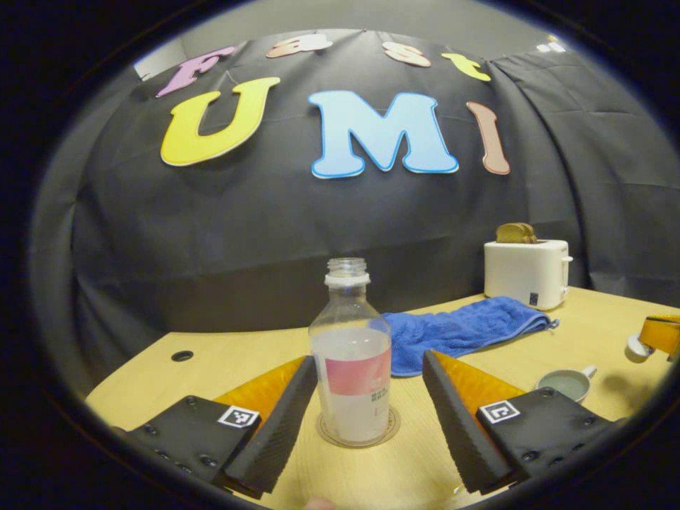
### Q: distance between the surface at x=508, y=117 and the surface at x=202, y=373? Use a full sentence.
As the crow flies, the surface at x=508, y=117 to the surface at x=202, y=373 is 1307 millimetres.

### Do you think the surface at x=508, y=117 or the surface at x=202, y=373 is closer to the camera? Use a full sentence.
When the surface at x=508, y=117 and the surface at x=202, y=373 are compared by distance to the camera, the closer is the surface at x=202, y=373.

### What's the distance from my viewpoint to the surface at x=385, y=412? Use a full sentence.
The camera depth at the surface at x=385, y=412 is 163 millimetres.

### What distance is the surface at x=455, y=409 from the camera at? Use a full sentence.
Measured from the camera, the surface at x=455, y=409 is 68 millimetres away.

